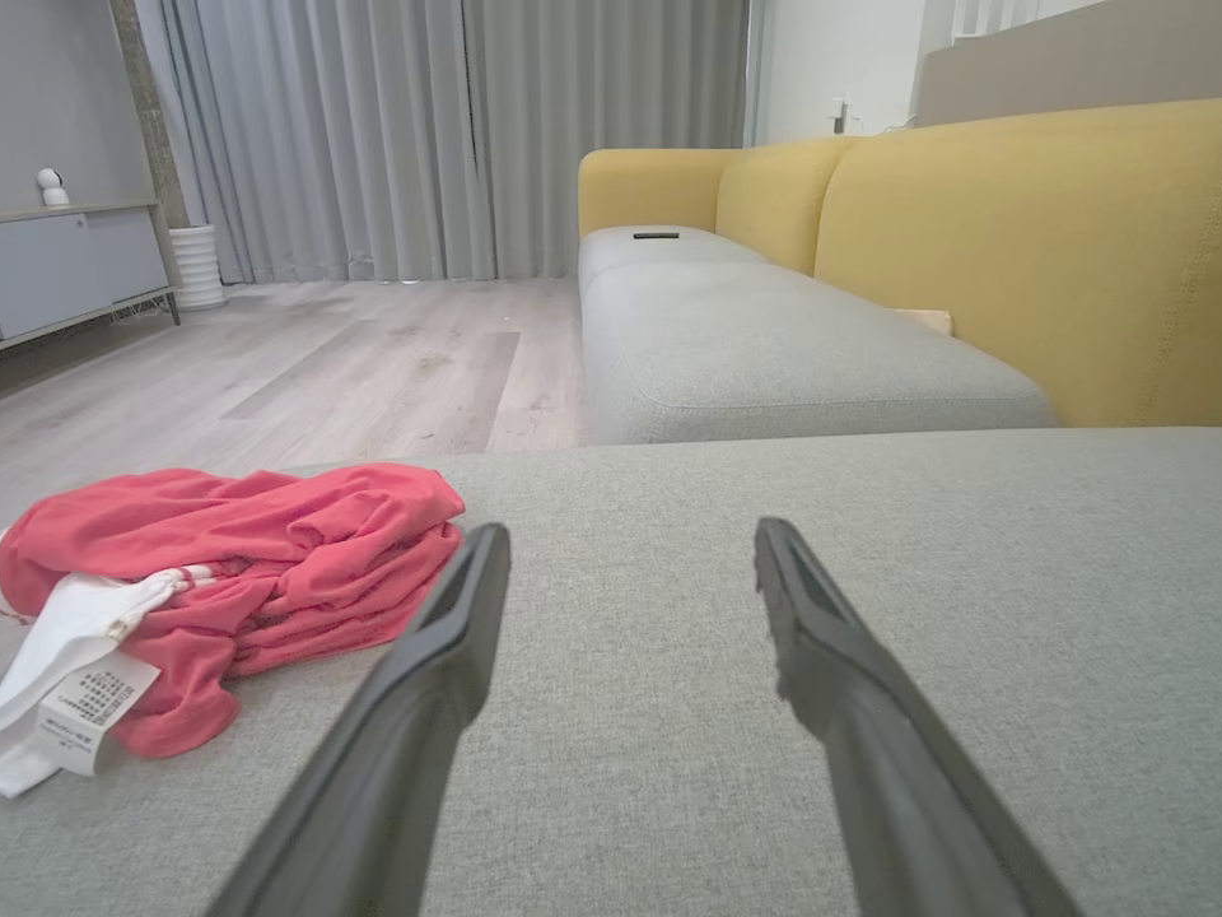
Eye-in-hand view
Q: From this photo, how wide is the sewn label? (in cm) Digits only.
A: 2.5
Q: How far away does the grey cushion seen at x=1152, y=609 sit from the point where this was shot? (in cm) Digits only.
A: 30.4
Q: What's the distance from my viewpoint to the garment seen at x=326, y=549? (in cm) Digits only.
A: 28.8
